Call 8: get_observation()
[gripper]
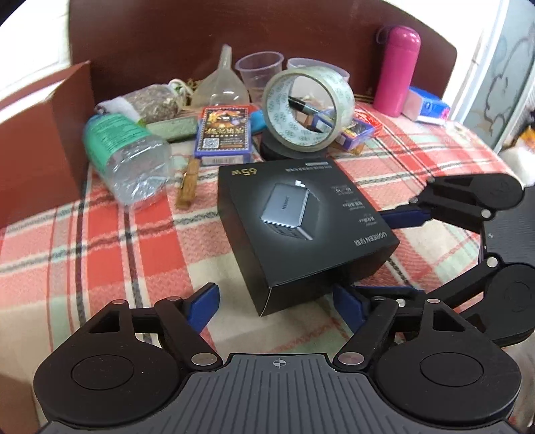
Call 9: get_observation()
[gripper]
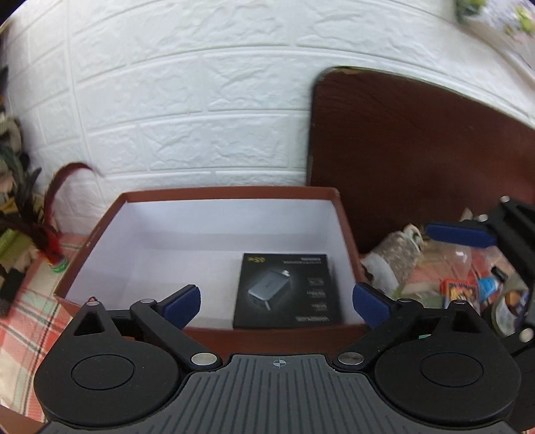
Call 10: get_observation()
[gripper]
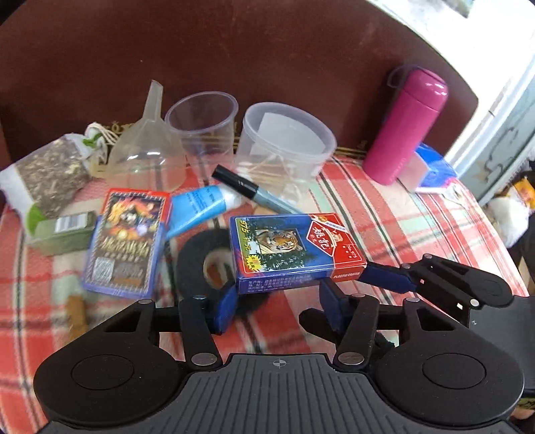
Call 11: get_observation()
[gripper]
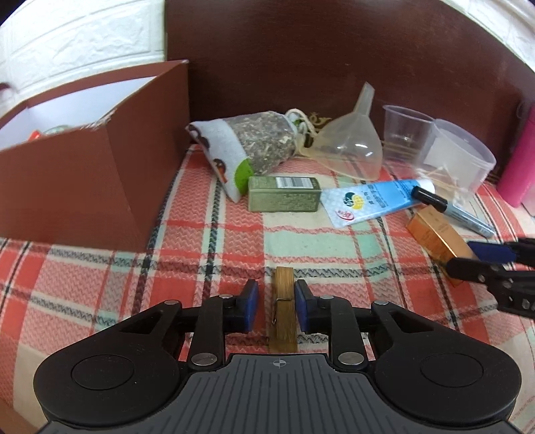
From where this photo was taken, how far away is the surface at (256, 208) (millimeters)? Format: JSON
{"answer_mm": 213}
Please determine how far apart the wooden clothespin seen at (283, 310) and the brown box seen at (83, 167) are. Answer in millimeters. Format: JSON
{"answer_mm": 150}
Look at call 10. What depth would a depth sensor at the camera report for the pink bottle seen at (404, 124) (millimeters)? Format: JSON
{"answer_mm": 301}
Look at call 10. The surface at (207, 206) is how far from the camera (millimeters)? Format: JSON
{"answer_mm": 216}
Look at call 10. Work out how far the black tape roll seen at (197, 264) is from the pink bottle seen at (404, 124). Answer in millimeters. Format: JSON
{"answer_mm": 320}
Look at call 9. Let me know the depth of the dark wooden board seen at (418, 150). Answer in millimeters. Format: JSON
{"answer_mm": 263}
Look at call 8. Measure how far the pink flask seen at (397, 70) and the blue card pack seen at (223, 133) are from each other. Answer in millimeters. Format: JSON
{"answer_mm": 370}
